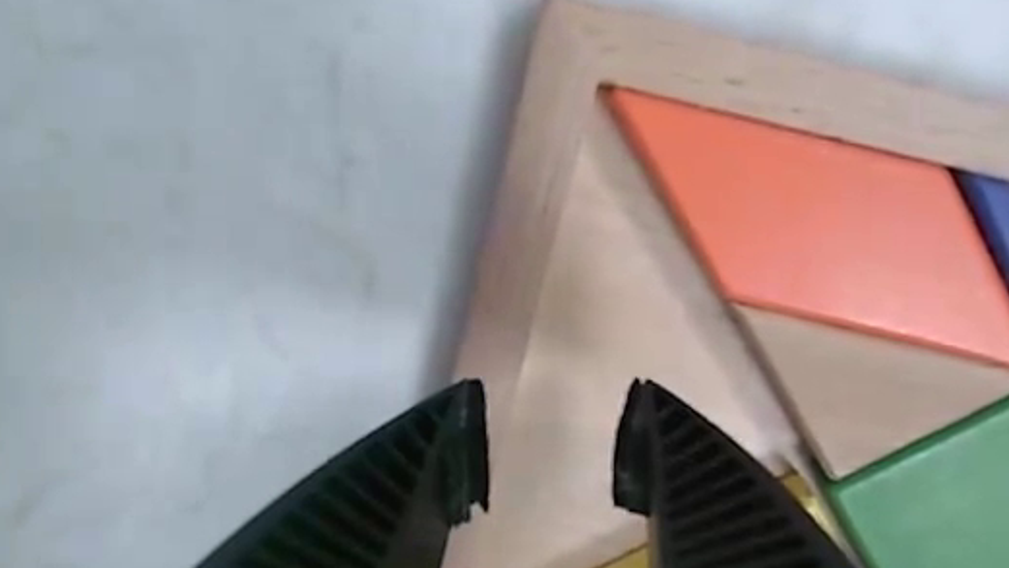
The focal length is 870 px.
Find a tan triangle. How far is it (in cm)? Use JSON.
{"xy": [864, 394], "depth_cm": 12.7}
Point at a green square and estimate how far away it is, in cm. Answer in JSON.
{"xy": [980, 520], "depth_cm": 13.1}
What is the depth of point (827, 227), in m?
0.120
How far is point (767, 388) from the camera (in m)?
0.136
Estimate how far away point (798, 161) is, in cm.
11.8
